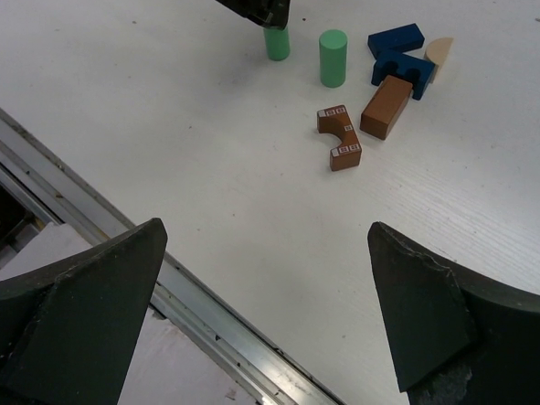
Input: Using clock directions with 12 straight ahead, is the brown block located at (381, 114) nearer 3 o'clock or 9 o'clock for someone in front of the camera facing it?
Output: 9 o'clock
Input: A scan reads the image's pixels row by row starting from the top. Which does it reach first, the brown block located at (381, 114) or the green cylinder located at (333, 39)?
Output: the green cylinder
